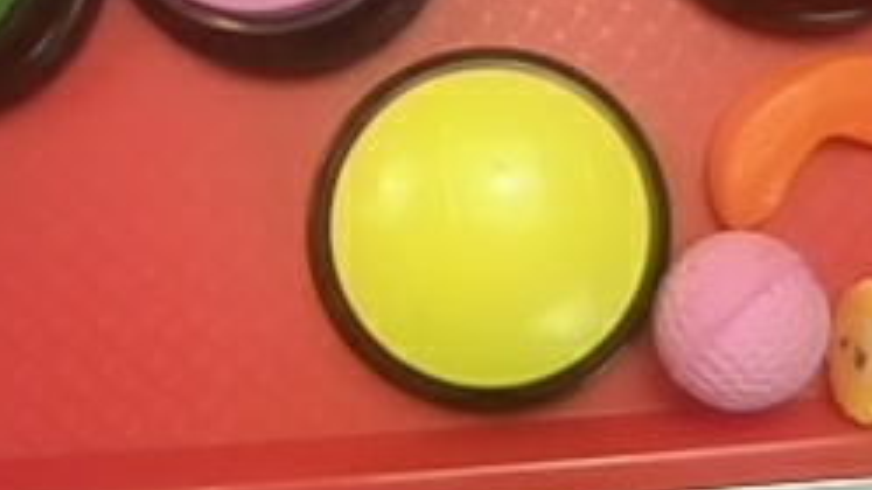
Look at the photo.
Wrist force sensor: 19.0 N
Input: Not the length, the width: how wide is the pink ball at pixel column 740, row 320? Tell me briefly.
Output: I'd estimate 0.040 meters.
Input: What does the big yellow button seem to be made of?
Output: Shiny plastic
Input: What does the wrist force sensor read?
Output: 19.0 N
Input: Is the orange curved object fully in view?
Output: No, it is cut off by the right edge of the photo.
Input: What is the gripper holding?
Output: No gripper is visible in the photo, and nothing is seen being held.
